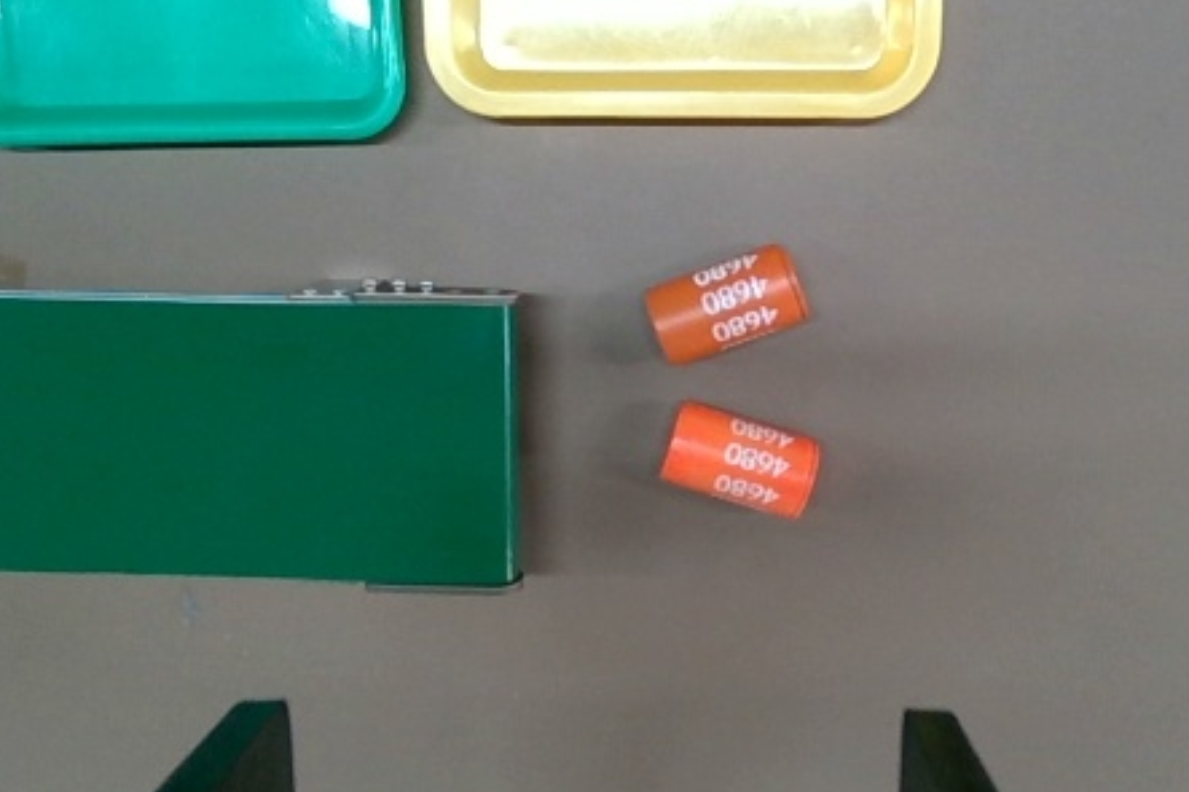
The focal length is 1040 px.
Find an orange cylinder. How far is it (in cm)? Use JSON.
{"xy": [742, 299], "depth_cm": 55.0}
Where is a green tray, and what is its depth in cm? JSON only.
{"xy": [73, 30], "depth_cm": 56.3}
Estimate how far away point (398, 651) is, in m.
0.632
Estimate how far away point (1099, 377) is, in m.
0.585
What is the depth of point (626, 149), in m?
0.568
